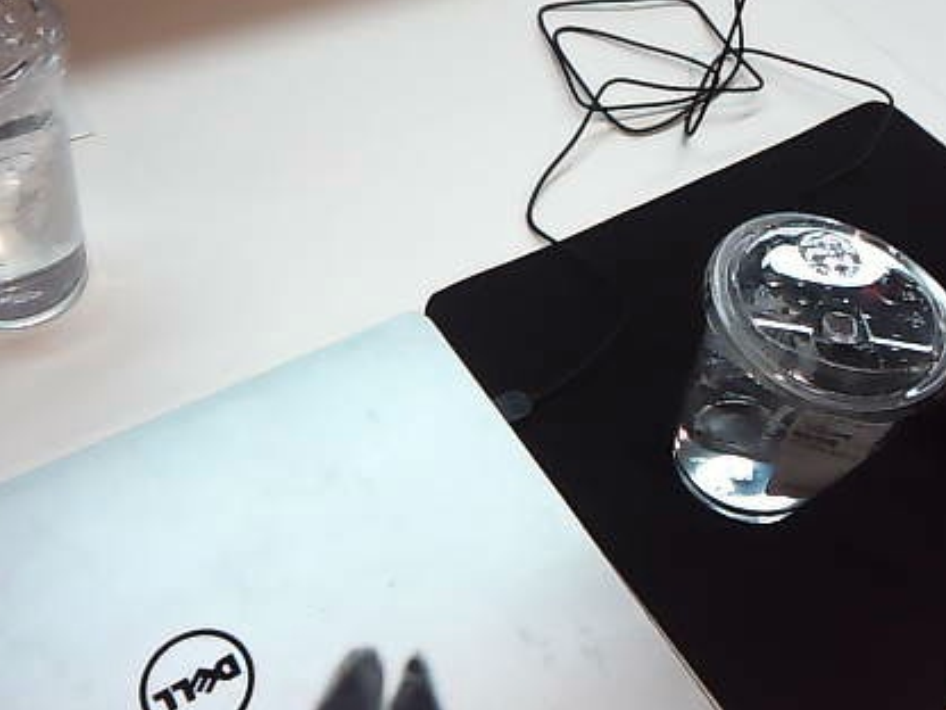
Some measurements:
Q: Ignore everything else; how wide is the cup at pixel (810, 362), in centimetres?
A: 13.0 cm
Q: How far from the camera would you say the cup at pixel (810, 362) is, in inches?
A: 14.9 in
